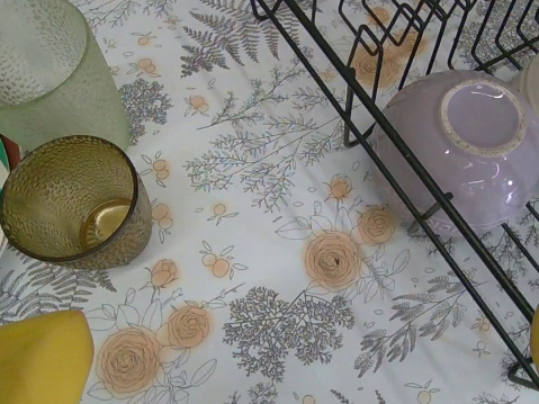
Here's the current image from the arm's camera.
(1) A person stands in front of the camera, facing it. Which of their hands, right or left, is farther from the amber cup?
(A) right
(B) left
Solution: B
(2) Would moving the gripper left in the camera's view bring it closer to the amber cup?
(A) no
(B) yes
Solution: B
